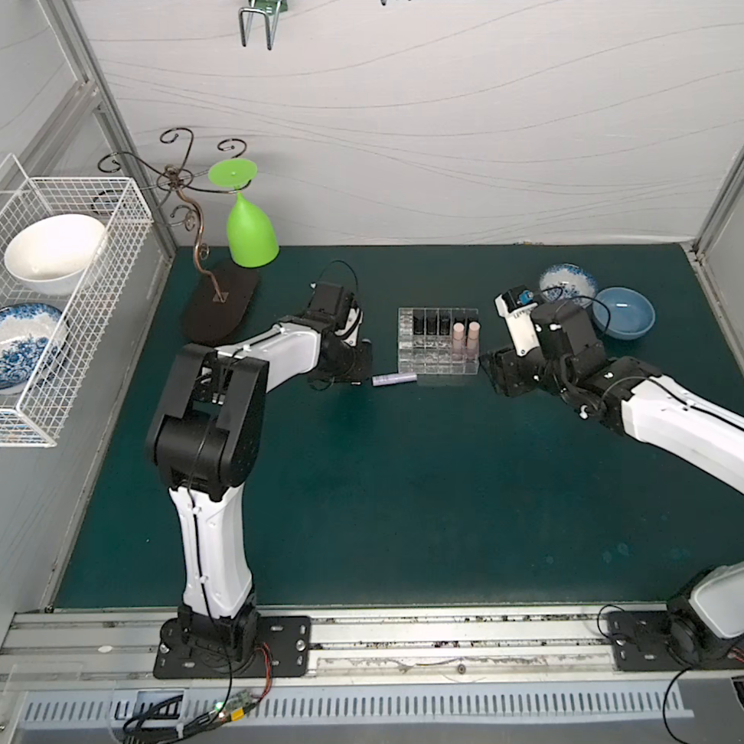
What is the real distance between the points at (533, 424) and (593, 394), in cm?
34.6
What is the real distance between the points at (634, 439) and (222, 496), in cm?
43.3
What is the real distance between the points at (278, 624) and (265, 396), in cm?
39.5
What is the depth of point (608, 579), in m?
0.82
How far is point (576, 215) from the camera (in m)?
1.21
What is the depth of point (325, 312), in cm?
84.1
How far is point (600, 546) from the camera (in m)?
0.83
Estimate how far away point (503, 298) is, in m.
0.79
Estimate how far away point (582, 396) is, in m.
0.64
